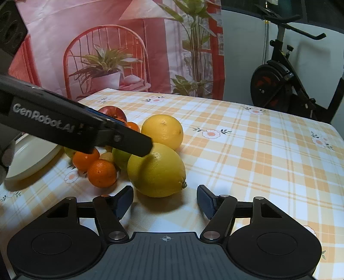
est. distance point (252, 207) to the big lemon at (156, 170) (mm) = 77
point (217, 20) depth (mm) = 678
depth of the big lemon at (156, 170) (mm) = 128
